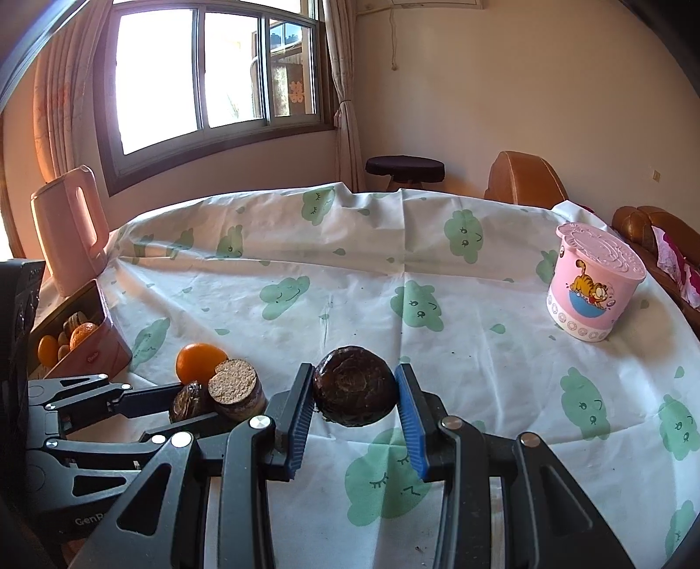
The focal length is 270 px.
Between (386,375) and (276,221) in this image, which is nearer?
(386,375)

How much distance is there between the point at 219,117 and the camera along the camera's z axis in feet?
3.79

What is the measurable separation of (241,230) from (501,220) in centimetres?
32.2

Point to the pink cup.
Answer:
(590, 284)

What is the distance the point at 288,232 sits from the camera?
1.007 feet

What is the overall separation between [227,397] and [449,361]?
149 millimetres

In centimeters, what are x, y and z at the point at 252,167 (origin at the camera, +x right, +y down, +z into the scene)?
(-61.0, -81.6, 140.7)

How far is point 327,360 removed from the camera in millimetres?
113

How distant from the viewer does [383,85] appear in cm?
177.2

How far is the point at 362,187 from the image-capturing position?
2230 mm

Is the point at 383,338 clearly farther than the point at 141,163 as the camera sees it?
No

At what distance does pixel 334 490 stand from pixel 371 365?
0.07 m

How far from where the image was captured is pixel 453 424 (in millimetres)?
75

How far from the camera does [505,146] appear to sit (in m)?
1.63

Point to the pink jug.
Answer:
[70, 227]

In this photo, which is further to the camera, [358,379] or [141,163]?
[141,163]

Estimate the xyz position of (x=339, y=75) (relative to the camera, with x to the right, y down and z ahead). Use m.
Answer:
(-0.105, -1.788, 1.571)

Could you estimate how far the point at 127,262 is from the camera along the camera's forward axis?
0.33 meters

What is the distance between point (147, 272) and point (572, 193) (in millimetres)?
2565
